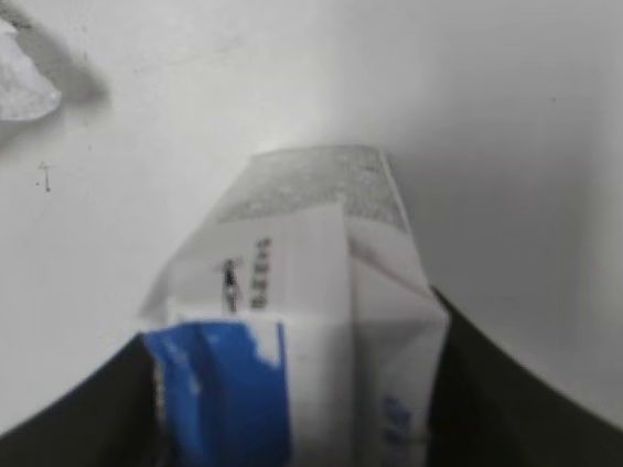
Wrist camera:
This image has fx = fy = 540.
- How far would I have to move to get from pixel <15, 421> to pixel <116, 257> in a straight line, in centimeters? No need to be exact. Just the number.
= 7
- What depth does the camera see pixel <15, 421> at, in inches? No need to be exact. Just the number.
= 8
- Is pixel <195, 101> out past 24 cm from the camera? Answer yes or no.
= no
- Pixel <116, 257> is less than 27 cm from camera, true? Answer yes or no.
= yes
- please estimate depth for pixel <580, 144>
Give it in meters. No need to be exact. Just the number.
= 0.16
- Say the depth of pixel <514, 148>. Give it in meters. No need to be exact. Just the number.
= 0.16
